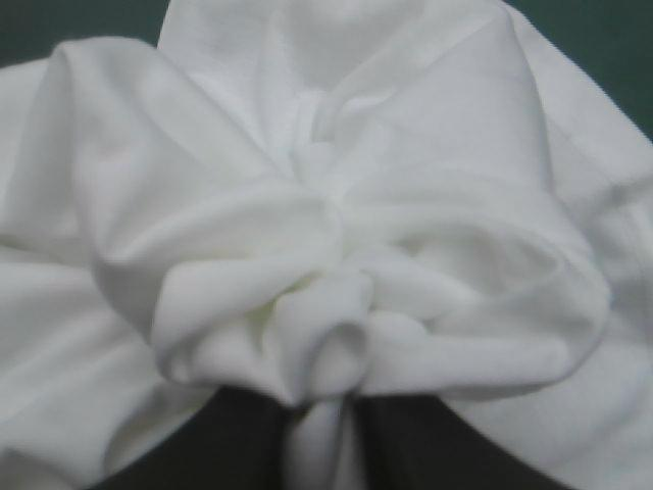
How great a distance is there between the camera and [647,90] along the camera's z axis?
18.3cm

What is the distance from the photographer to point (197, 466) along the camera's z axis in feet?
0.206

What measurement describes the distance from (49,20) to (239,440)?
177mm

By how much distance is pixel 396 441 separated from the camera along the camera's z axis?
0.069 m

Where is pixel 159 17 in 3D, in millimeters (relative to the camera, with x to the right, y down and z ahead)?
(-59, -73, 184)

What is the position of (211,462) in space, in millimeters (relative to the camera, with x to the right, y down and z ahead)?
(-14, 30, 64)

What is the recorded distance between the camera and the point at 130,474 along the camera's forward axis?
0.200 feet

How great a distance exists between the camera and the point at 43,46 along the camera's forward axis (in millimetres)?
184

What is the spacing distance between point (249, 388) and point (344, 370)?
0.053 feet

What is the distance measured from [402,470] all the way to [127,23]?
178 millimetres

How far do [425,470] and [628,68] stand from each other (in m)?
0.179

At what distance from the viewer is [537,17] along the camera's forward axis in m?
0.187

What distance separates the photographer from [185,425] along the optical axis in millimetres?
74

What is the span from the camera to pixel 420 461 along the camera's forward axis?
0.064m

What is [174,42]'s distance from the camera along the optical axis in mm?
174

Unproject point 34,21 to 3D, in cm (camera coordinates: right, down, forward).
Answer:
(-10.4, -7.2, 18.5)
